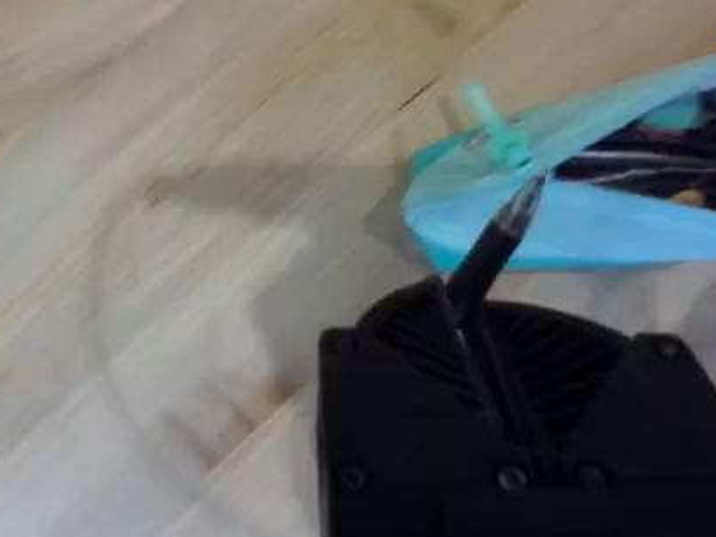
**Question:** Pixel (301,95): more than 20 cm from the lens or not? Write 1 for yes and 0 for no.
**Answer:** 1

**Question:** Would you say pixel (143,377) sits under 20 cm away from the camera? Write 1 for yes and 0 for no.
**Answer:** 0

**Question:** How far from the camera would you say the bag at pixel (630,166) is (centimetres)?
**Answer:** ~39.1 cm

